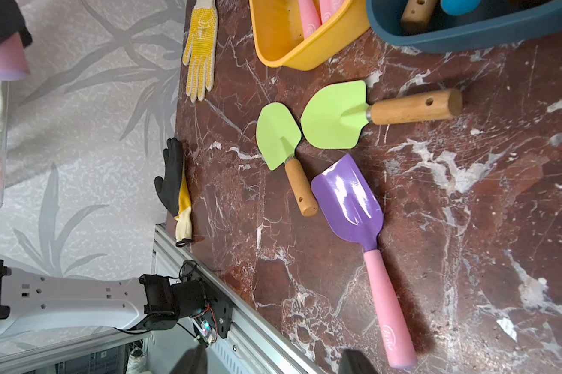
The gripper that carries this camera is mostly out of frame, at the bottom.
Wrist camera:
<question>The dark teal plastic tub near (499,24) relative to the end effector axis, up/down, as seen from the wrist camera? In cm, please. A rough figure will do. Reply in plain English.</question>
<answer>It's 10 cm up.</answer>
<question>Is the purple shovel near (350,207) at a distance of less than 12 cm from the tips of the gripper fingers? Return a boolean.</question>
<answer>false</answer>
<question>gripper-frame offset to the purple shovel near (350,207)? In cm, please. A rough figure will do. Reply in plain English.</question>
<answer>Go 9 cm right, 7 cm down and 23 cm forward.</answer>
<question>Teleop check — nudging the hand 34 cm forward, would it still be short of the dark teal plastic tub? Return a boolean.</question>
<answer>false</answer>
